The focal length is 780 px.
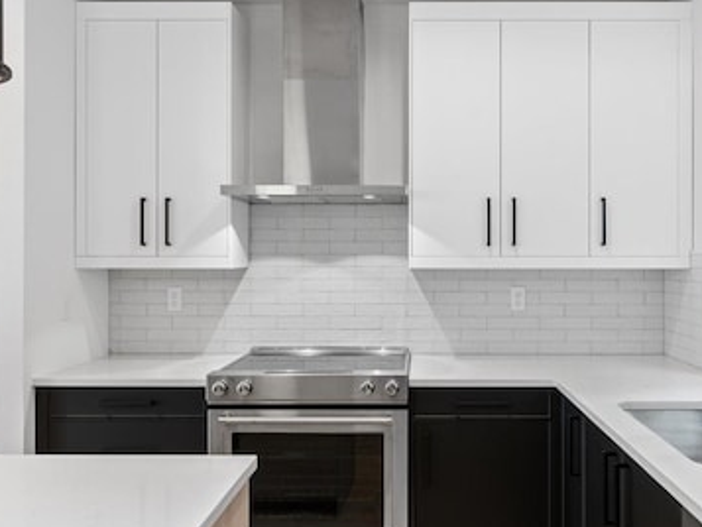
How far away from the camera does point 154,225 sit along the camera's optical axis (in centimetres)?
336

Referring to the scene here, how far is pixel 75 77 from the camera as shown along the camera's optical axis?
11.1 ft

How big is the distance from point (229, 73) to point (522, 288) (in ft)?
5.27

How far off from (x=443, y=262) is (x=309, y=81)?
95 centimetres

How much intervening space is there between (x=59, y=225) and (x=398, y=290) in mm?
1462

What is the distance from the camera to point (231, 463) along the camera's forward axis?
1651 millimetres

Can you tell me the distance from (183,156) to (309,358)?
1021mm

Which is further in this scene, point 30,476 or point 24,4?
point 24,4

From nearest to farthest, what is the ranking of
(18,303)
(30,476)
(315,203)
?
(30,476) < (18,303) < (315,203)

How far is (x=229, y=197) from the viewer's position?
10.9 ft

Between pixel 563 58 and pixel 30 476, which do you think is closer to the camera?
pixel 30 476

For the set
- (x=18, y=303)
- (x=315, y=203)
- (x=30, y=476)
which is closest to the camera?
(x=30, y=476)

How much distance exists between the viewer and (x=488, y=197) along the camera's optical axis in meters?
3.24

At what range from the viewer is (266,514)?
116 inches

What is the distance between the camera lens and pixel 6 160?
2.93 metres

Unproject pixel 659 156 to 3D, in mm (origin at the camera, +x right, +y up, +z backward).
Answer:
(1290, 448, -3185)

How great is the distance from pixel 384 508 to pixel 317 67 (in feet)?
5.97

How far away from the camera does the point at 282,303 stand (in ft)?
12.0

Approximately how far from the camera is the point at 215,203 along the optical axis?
132 inches

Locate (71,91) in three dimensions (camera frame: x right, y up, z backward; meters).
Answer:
(-1.15, 0.71, -3.36)

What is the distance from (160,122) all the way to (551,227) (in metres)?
1.69

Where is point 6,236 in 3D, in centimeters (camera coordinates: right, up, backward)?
(-123, 9, -293)

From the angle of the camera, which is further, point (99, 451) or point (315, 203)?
point (315, 203)
